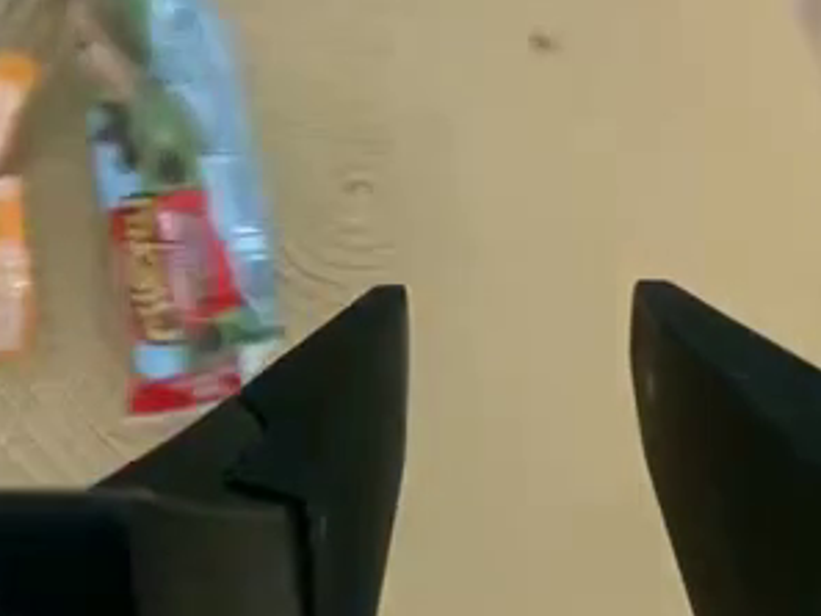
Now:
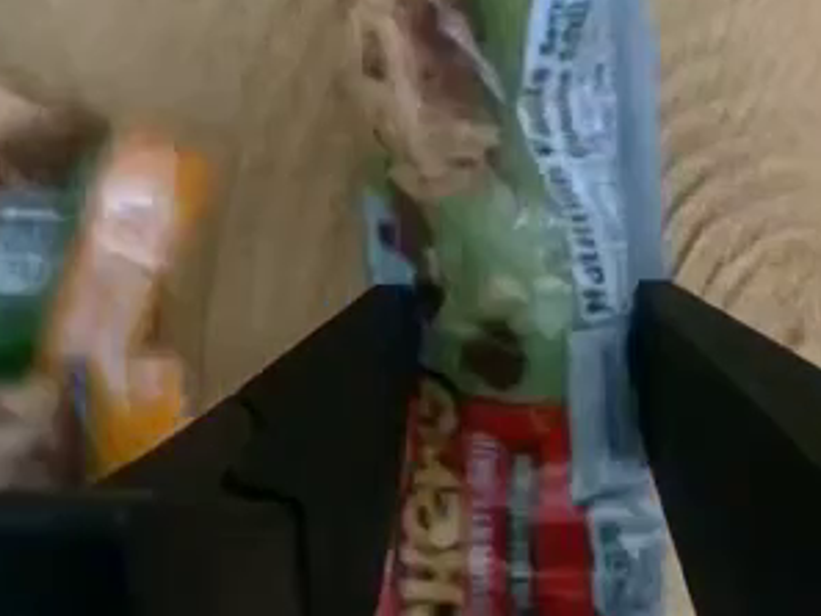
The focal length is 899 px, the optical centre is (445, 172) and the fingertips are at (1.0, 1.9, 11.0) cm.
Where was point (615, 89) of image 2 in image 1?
[202, 53]
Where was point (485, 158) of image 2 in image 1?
[145, 83]
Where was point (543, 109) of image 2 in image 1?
[164, 63]
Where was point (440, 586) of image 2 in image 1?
[157, 305]
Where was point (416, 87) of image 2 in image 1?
[107, 49]
